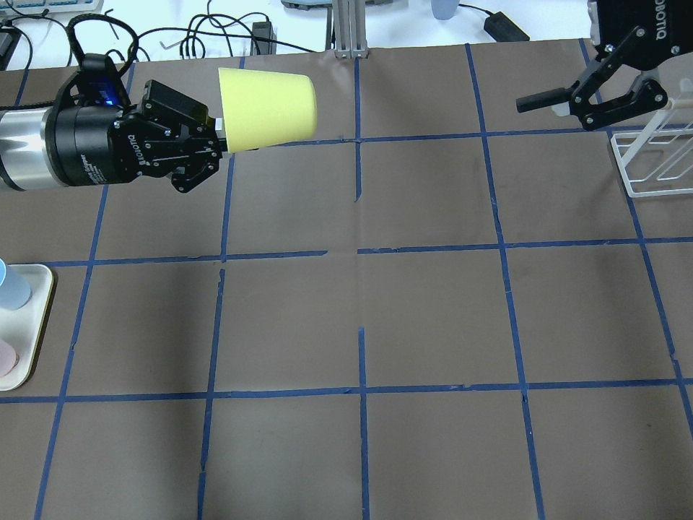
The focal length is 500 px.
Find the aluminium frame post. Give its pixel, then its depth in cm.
(350, 34), 100.5 cm
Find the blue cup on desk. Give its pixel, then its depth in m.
(443, 9), 1.180 m
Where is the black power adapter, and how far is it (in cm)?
(497, 24), 116.4 cm
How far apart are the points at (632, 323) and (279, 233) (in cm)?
60.4
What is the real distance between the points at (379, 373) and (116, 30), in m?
1.076
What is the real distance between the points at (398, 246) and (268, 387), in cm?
32.3
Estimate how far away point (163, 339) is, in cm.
83.5
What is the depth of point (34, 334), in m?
0.847
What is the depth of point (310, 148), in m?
0.985
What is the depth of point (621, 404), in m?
0.757
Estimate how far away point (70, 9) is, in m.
1.278
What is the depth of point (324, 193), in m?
0.939
